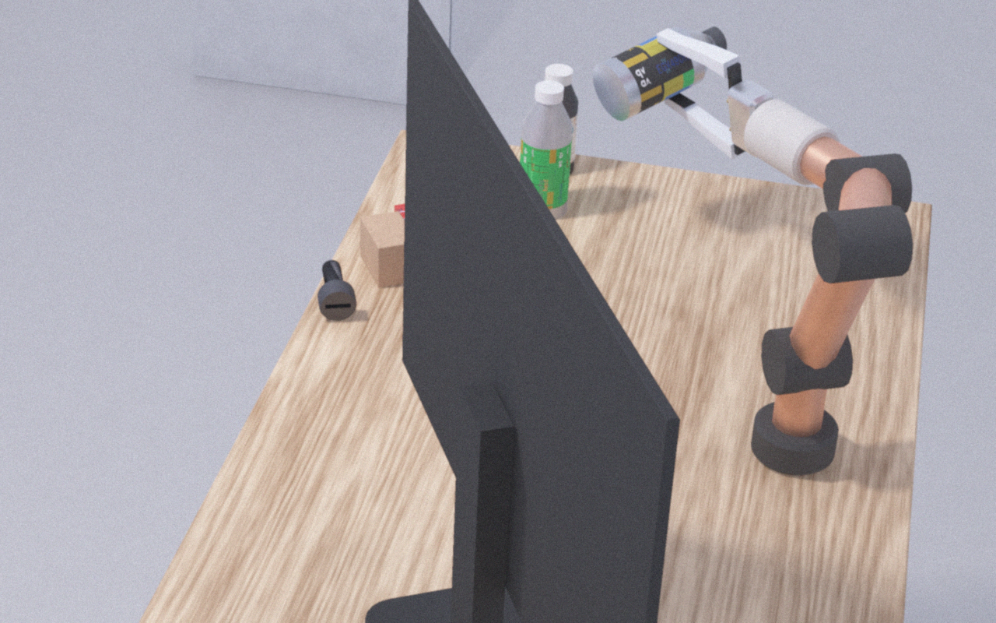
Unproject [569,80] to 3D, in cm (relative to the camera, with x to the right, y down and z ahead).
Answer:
(7.9, -25.5, 223.1)

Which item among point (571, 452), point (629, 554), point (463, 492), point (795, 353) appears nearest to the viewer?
point (629, 554)

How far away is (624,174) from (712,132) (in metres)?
0.231

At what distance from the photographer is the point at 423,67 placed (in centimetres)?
155.3

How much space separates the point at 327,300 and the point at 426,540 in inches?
13.74

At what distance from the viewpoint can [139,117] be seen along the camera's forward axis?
424.1 centimetres

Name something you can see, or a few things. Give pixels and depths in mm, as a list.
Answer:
- bottle (548, 146): 2155 mm
- bolt (335, 293): 2011 mm

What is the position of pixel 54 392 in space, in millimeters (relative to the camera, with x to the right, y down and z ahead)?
(-754, 138, 3434)

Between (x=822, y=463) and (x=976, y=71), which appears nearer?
(x=822, y=463)

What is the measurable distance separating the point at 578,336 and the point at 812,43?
11.547 feet

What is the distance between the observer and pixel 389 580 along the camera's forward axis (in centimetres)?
171.2

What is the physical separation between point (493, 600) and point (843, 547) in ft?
1.293

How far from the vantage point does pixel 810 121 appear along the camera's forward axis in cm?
195.0

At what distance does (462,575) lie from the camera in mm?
1540

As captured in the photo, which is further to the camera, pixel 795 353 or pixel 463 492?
pixel 795 353

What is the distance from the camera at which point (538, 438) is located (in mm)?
1387

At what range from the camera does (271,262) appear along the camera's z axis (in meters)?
3.798

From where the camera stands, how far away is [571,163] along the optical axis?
2287 mm
